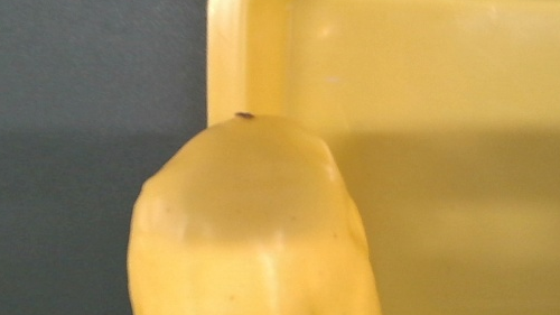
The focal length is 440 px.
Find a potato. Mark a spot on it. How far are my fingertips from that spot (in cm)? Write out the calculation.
Where the fingertips would meet: pixel (279, 314), depth ≈ 16.4 cm
Potato: pixel (254, 269), depth ≈ 8.8 cm
Ahead = object depth - fingertip depth = 8.8 - 16.4 = -7.6 cm
Right of the fingertips ≈ 0.0 cm
Down from the fingertips ≈ -3.8 cm
Total distance = √(ahead² + right² + down²) = √((-7.6)² + 0.0² + (-3.8)²) = 8.5 cm
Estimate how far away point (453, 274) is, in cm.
18.9
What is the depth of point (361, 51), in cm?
17.3
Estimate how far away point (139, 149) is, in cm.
18.9
